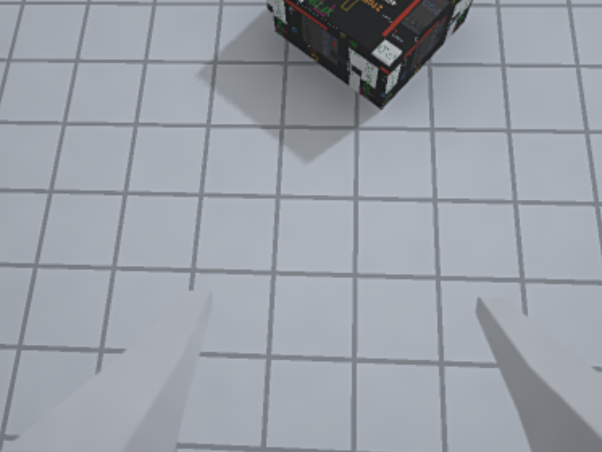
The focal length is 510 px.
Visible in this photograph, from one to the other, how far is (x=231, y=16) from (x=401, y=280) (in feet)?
0.66

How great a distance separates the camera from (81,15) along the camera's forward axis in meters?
0.33

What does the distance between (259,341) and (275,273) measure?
3.7 cm

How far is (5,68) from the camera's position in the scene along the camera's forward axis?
1.064 ft

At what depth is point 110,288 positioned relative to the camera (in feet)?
0.91

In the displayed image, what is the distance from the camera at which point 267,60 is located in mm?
317

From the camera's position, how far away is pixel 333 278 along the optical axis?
0.899 ft

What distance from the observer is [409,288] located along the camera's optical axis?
0.27 m

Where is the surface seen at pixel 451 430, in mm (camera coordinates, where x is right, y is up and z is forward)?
(74, -101, 249)

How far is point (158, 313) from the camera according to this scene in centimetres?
27.3

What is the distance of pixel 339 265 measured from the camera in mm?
276

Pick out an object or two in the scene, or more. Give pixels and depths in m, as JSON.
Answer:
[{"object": "box", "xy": [370, 0], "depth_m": 0.274}]

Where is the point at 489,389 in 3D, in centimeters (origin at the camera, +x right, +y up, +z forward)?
(9.5, -8.3, 25.3)

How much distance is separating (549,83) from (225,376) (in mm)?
254
